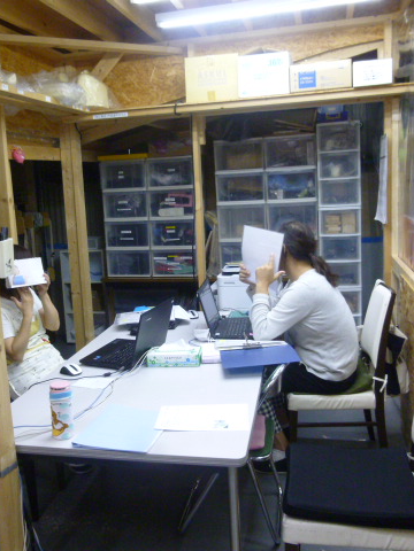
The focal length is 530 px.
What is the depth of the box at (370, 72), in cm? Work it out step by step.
Edges: (352, 74), (393, 71)
Actual size ≈ 23.0 cm
Apparent size = √((393 − 352)² + (74 − 71)²) = 41 px
Depth = focal length × actual size ÷ apparent size = 530 × 23.0 ÷ 41 = 297.3 cm
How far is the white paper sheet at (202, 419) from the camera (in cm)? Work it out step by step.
Edges: (156, 419), (248, 416)
Actual size ≈ 30.9 cm
Apparent size = √((248 − 156)² + (419 − 416)²) = 92 px
Depth = focal length × actual size ÷ apparent size = 530 × 30.9 ÷ 92 = 178.0 cm
